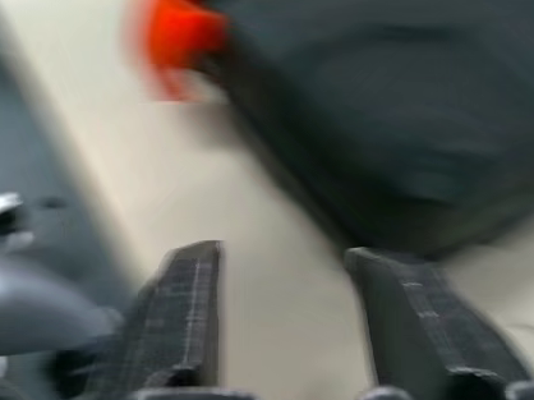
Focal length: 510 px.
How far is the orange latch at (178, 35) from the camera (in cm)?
17.7
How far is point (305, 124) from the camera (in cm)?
15.2
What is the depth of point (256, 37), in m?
0.157
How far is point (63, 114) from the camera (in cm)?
22.2
